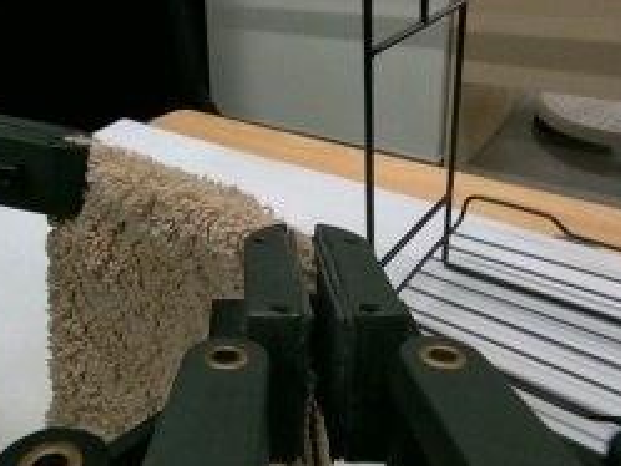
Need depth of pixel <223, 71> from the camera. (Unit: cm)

Roughly 198 centimetres from the viewpoint.

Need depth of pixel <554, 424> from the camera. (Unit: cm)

Roughly 31 centimetres from the viewpoint.

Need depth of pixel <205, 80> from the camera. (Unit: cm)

Roughly 186 centimetres from the viewpoint.

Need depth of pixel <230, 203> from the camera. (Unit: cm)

Roughly 16 centimetres from the viewpoint.

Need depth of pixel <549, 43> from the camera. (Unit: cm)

Roughly 138 centimetres from the viewpoint.

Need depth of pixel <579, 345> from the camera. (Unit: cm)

Roughly 35 centimetres from the viewpoint.

